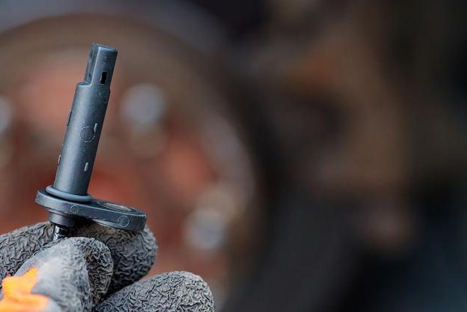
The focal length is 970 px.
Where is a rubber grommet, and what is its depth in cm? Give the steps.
Position in the image: (68, 195)
Opposite edges: (46, 189), (91, 199)
Size in pixels = sqrt((91 - 46)^2 + (199 - 189)^2) = 46 px
Actual size ≈ 1.6 cm
Distance from the camera = focal length * actual size / size in pixels = 970 * 1.6 / 46 = 33.7 cm
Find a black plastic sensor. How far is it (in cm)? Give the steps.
Position in the image: (83, 156)
Opposite edges: (79, 223), (94, 44)
Size in pixels = sqrt((94 - 79)^2 + (223 - 44)^2) = 180 px
Actual size ≈ 6.3 cm
Distance from the camera = focal length * actual size / size in pixels = 970 * 6.3 / 180 = 34.0 cm
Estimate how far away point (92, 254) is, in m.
0.349
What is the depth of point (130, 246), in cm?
37.3
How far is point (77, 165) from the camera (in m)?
0.343
